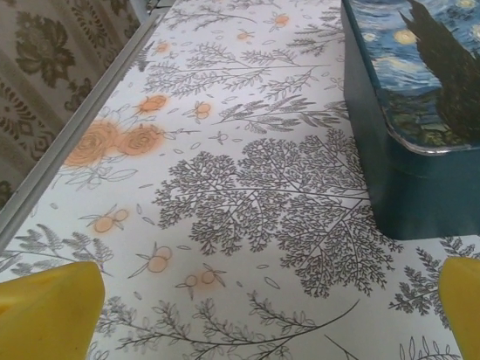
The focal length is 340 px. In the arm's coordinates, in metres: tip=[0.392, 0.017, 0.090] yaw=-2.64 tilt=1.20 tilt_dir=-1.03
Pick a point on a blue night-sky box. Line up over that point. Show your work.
Blue night-sky box: at (444, 89)
Where the gripper would land: (292, 345)
Offset right in the image: about 0.070 m
Offset up in the image: about 0.068 m
Image right, in the arm's axes = (cos(yaw), sin(yaw)) = (cos(-2.64), sin(-2.64)) = (-0.877, -0.481)
Image up, in the arm's axes = (-sin(yaw), cos(yaw)) = (0.481, -0.877)
Move = offset right * image right + offset up * image up = 0.070 * (-0.877, -0.481) + 0.068 * (0.481, -0.877) = (-0.029, -0.093) m
Goal = tip + move = (0.392, 0.017) + (-0.029, -0.093) = (0.363, -0.076) m
Length of the move = sqrt((-0.029)^2 + (-0.093)^2) = 0.097 m
Lined up already (within 0.02 m)? 0.097 >= 0.02, so no
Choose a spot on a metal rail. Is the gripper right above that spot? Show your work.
Metal rail: at (61, 151)
Where the gripper would land: (292, 345)
Offset right in the image: about -0.177 m
Offset up in the image: about 0.146 m
Image right, in the arm's axes = (cos(yaw), sin(yaw)) = (cos(-2.64), sin(-2.64)) = (-0.877, -0.481)
Image up, in the arm's axes = (-sin(yaw), cos(yaw)) = (0.481, -0.877)
Move = offset right * image right + offset up * image up = -0.177 * (-0.877, -0.481) + 0.146 * (0.481, -0.877) = (0.225, -0.043) m
Goal = tip + move = (0.392, 0.017) + (0.225, -0.043) = (0.617, -0.026) m
Length of the move = sqrt(0.225^2 + (-0.043)^2) = 0.229 m
Lined up (within 0.02 m)? 0.229 >= 0.02, so no
